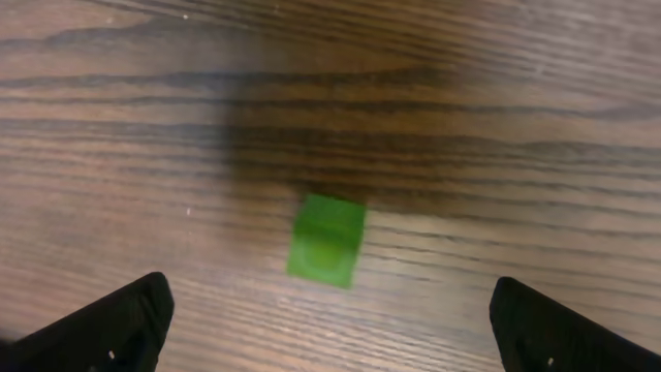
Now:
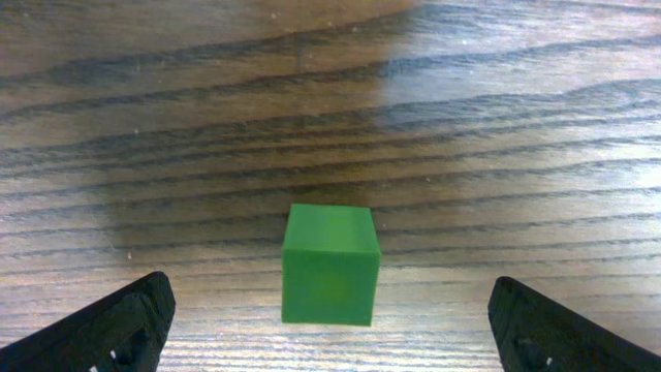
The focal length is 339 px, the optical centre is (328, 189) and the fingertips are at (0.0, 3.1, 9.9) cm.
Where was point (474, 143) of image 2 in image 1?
[452, 170]
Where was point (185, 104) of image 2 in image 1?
[246, 110]
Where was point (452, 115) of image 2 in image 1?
[437, 148]
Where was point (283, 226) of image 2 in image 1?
[298, 208]
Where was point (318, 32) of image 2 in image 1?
[346, 75]
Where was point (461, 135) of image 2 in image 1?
[442, 163]
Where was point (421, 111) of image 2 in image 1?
[414, 141]
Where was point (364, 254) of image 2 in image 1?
[350, 245]
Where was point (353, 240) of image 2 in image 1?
[345, 231]
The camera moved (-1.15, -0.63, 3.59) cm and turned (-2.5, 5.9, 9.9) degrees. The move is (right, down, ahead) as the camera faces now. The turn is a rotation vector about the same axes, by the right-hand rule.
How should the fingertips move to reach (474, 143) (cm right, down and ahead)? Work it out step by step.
Match in image 1: (452, 170)
Lens distortion: small
Corrected for the turn = (452, 170) rotated by (2.5, -5.9, -9.9) degrees = (408, 138)
Parallax in x = 408 - 474 = -66 px
Pixels from centre = 408 - 328 = 80 px
Depth = (focal length * move right - pixels from centre * move ahead) / parallax = (339 * (-1.15) - 80 * 3.59) / (-66) = (-389.85 - 287.2) / (-66) = -677.05 / (-66) = 10.3 cm
Right of the camera = (x - centre x) * depth / focal length = (474 - 328) * 10.3 / 339 = 4.4 cm
Down from the camera = (y - centre y) * depth / focal length = (143 - 189) * 10.3 / 339 = -1.4 cm
From the fingertips = (right, down, depth) - fingertips = (4.4, -1.4, 10.3) - (0.0, 3.1, 9.9) = (4.4, -4.5, 0.4) cm
Between the fingers? no
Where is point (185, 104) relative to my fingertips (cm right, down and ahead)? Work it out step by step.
Match in image 1: (246, 110)
Lens distortion: small
Corrected for the turn = (246, 110) rotated by (2.5, -5.9, -9.9) degrees = (193, 111)
Parallax in x = 193 - 185 = 8 px, too small to triangulate
Depth: about 9.8 cm
Right of the camera = (x - centre x) * depth / focal length = (185 - 328) * 9.8 / 339 = -4.1 cm
Down from the camera = (y - centre y) * depth / focal length = (104 - 189) * 9.8 / 339 = -2.5 cm
From the fingertips = (right, down, depth) - fingertips = (-4.1, -2.5, 9.8) - (0.0, 3.1, 9.9) = (-4.1, -5.6, -0.1) cm
Between the fingers? no
